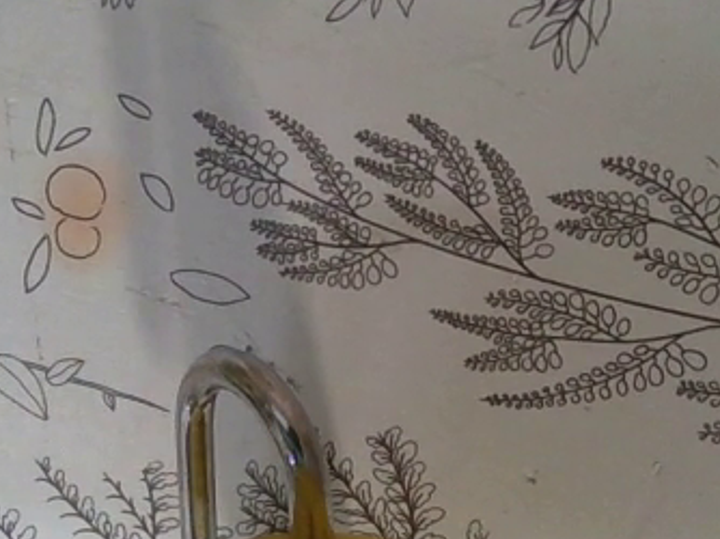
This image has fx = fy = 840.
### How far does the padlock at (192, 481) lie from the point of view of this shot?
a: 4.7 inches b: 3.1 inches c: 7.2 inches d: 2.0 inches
a

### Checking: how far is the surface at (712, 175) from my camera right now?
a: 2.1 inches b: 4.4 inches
b

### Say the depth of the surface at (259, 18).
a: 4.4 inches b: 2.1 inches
a

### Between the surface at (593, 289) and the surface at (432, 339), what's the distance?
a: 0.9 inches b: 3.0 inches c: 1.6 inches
a

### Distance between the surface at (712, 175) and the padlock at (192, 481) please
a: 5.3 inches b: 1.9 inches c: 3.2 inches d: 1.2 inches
c

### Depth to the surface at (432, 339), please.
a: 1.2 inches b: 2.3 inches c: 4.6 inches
c

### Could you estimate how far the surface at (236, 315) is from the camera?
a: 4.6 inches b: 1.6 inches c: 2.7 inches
a

